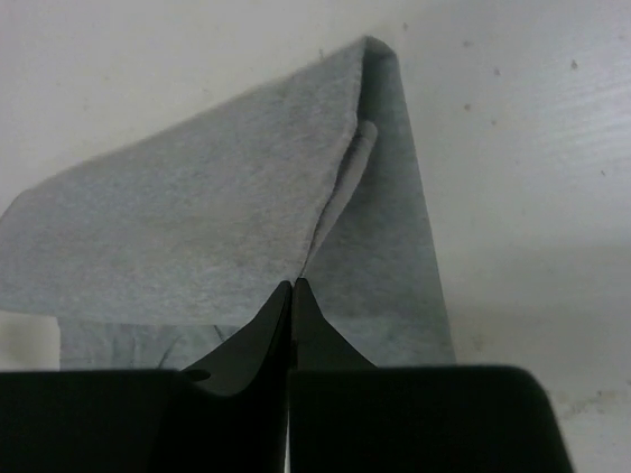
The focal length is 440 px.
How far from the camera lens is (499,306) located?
0.210 m

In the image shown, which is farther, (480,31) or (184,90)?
(184,90)

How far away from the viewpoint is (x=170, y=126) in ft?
1.117

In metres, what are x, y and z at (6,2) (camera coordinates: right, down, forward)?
(-0.360, -0.272, 0.499)

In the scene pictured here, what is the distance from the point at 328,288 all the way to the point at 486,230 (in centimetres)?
9.5

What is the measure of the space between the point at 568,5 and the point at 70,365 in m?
0.515

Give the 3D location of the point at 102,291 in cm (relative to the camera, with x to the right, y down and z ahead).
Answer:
(-16.2, 4.2, 33.2)

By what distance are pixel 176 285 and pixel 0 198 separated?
0.412 m

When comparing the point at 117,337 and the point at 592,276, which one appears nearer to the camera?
the point at 592,276

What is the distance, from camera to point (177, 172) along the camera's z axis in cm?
32.4

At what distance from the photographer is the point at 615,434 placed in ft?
0.613

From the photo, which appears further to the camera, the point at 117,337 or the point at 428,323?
the point at 117,337

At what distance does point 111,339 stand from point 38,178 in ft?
0.701

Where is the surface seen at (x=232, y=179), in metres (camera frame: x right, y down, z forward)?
(-0.055, -0.037, 0.289)

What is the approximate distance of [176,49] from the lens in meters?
0.330

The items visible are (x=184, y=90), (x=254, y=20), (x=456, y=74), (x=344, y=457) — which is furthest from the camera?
(x=184, y=90)

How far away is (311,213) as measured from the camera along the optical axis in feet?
0.814

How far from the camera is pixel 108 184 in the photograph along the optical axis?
0.376m

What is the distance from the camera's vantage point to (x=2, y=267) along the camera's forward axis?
404 millimetres

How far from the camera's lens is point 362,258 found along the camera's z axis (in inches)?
9.74

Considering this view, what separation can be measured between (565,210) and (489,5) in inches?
3.93

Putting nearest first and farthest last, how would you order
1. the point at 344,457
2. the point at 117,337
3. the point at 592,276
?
the point at 344,457 → the point at 592,276 → the point at 117,337

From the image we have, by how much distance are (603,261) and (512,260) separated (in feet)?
0.117
